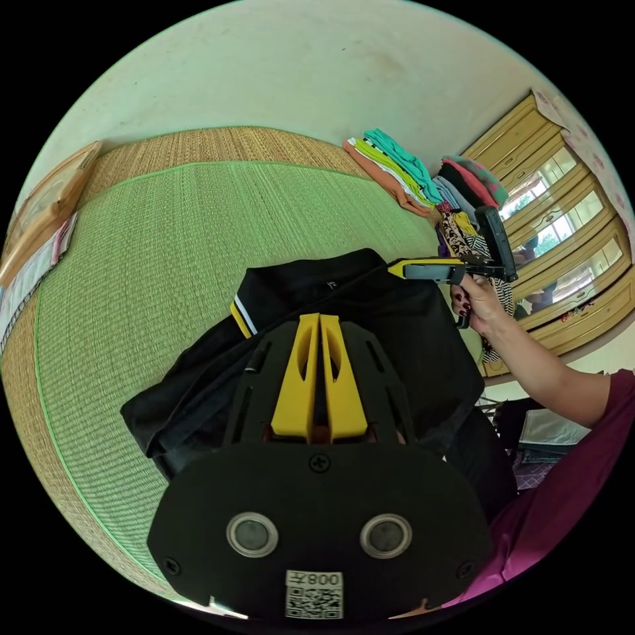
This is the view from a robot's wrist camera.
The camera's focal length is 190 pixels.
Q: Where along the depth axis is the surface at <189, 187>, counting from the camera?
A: 27.1 cm
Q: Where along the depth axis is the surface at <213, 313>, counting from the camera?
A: 23.2 cm
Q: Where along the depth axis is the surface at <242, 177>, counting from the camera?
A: 34.0 cm
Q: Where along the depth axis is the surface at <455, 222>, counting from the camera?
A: 71.1 cm
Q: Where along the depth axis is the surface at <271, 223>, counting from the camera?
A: 32.8 cm
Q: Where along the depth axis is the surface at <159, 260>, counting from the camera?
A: 21.4 cm
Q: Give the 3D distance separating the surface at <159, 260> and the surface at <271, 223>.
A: 21.5 cm
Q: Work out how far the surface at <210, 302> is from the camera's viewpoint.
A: 23.5 cm
